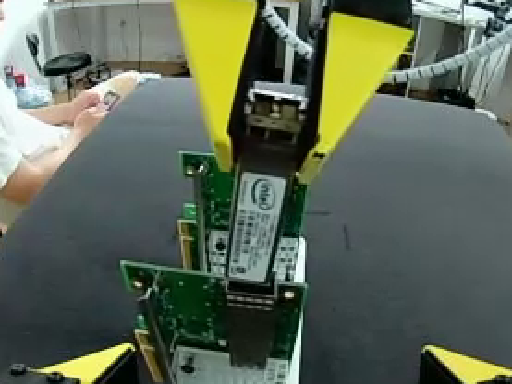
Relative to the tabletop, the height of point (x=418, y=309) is 0.00 meters.
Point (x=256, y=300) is 0.15 meters above the tabletop.
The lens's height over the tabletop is 0.25 meters.
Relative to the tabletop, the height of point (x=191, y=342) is 0.11 meters.
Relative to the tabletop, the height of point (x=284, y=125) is 0.21 meters.
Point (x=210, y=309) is 0.13 meters above the tabletop.
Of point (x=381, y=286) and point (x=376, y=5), point (x=376, y=5) is higher.
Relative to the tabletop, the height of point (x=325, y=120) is 0.21 meters.
